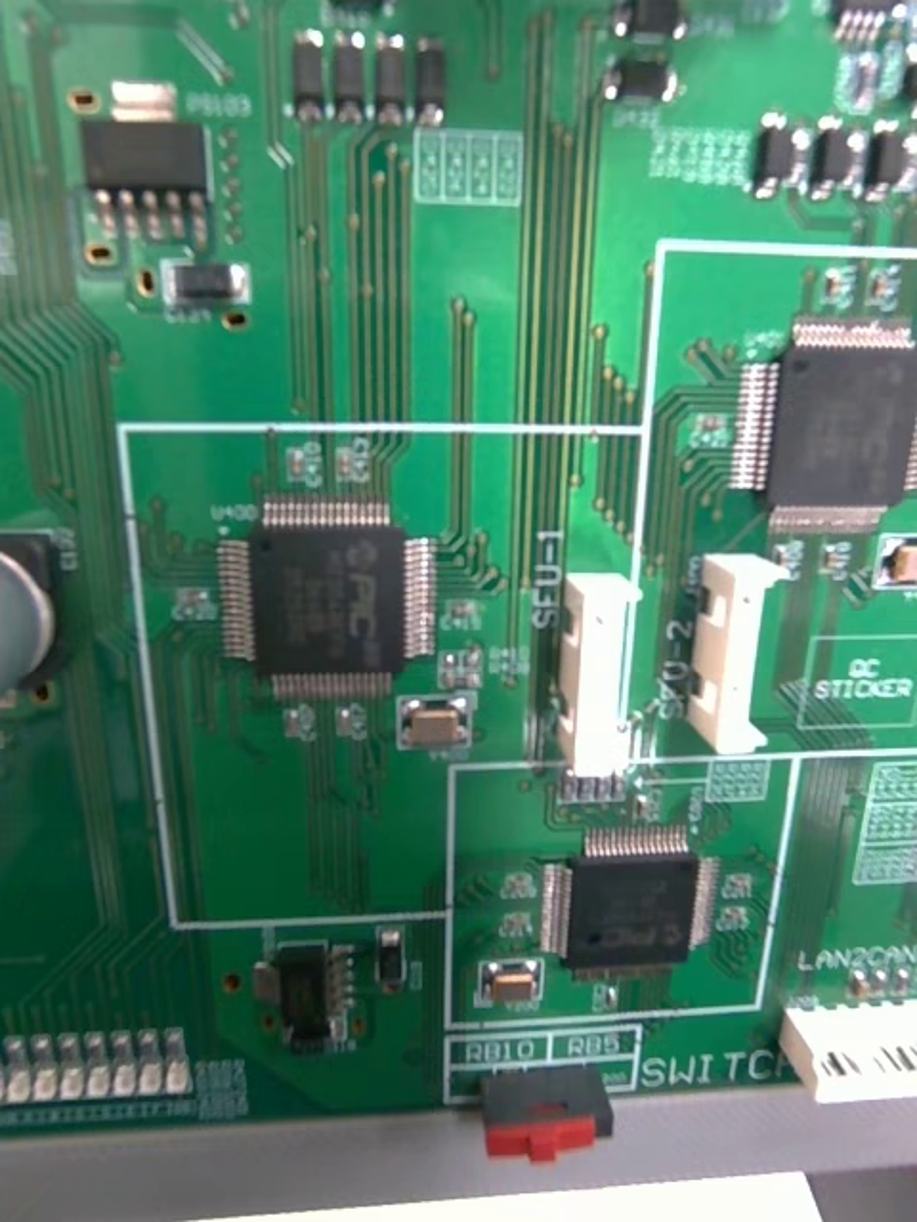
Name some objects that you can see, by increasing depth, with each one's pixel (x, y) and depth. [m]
1. black square microchip: [134, 157]; 0.042 m
2. black square microchip: [650, 20]; 0.042 m
3. black square microchip: [639, 81]; 0.043 m
4. black square microchip: [188, 281]; 0.044 m
5. black square microchip: [831, 155]; 0.045 m
6. green circuit board: [459, 461]; 0.048 m
7. black square microchip: [845, 422]; 0.049 m
8. black square microchip: [327, 600]; 0.049 m
9. white plastic connector: [728, 625]; 0.050 m
10. white plastic connector: [591, 737]; 0.050 m
11. black square microchip: [302, 970]; 0.058 m
12. black square microchip: [627, 911]; 0.058 m
13. red and black switch: [539, 1116]; 0.059 m
14. white plastic connector: [864, 1053]; 0.061 m

